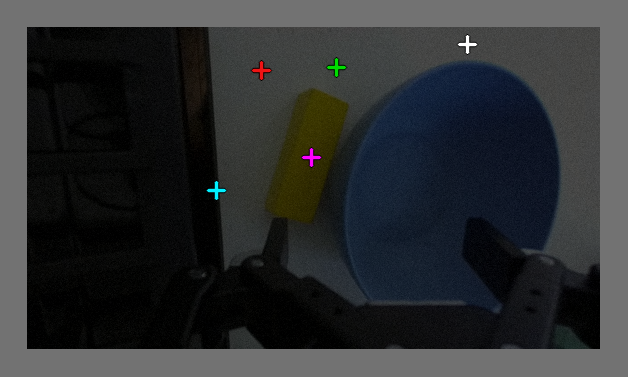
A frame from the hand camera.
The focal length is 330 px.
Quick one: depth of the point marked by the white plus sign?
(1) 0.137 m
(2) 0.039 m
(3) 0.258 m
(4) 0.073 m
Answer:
3
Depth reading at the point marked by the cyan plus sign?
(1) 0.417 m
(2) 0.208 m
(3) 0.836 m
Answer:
2
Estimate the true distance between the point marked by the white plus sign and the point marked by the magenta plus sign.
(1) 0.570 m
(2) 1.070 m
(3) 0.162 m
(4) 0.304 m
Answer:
3
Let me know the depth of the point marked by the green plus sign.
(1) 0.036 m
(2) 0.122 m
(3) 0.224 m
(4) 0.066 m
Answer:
3
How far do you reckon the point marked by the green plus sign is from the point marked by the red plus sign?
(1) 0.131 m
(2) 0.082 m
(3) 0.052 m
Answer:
3
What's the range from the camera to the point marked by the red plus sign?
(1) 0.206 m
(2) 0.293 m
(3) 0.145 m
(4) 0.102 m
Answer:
1
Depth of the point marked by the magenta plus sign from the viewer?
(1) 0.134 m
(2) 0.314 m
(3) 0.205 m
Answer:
3
